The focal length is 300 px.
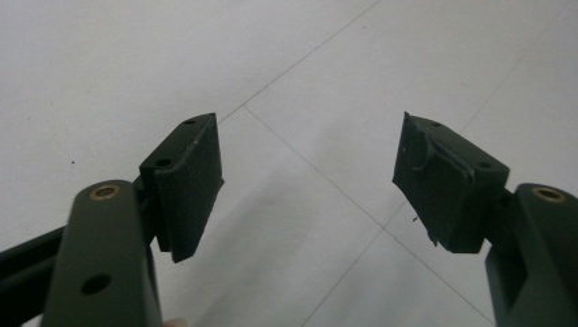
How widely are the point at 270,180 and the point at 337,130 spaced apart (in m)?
0.044

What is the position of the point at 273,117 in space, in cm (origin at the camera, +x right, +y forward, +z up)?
(-0.8, 15.4, 2.4)

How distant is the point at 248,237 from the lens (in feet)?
0.415

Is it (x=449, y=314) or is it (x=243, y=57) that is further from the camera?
(x=243, y=57)

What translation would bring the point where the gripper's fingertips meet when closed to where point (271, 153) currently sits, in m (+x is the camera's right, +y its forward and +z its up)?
(-0.013, 0.037, 0.000)

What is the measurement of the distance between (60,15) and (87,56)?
4.1 cm

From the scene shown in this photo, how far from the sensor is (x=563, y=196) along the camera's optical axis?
0.226 ft

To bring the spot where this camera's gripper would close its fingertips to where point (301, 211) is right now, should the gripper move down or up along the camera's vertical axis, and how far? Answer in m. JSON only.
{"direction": "down", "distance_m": 0.026}

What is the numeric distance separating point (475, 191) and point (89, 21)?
0.720 feet

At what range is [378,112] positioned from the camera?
0.520 ft

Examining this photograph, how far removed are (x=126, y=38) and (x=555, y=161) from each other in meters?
0.244

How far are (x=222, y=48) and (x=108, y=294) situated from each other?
15.3cm

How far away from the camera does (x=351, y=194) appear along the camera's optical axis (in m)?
0.137

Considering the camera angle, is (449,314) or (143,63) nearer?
(449,314)

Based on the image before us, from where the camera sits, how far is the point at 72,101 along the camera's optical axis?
153 millimetres

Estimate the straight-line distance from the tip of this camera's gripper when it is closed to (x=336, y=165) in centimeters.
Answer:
4.1

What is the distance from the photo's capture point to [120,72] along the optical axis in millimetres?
163

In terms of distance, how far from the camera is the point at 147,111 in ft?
0.501

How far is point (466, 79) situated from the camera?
0.560 ft

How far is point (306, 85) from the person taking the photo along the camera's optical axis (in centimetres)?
16.5

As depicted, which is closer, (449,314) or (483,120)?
(449,314)

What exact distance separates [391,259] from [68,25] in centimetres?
22.2

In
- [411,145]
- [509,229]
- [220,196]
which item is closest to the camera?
[509,229]

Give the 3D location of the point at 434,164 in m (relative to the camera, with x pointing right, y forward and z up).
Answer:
(0.042, 0.085, 0.000)

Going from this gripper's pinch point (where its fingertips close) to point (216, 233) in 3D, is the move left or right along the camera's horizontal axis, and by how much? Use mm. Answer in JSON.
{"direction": "left", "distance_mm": 36}

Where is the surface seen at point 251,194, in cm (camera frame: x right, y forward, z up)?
(-1.7, 13.5, -1.4)

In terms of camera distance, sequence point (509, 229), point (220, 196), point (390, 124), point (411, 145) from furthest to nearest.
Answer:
point (390, 124) → point (220, 196) → point (411, 145) → point (509, 229)
